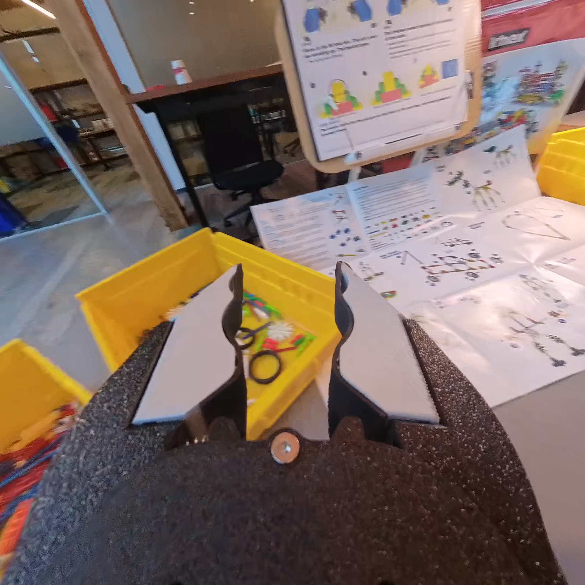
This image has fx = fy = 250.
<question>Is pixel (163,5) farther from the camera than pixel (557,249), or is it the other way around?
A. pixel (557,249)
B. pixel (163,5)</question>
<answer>B</answer>
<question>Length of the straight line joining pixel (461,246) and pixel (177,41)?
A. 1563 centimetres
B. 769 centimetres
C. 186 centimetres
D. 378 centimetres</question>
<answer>D</answer>
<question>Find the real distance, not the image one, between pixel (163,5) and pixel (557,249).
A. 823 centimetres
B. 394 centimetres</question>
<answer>B</answer>
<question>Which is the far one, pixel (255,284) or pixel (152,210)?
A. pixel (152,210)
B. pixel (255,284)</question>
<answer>A</answer>
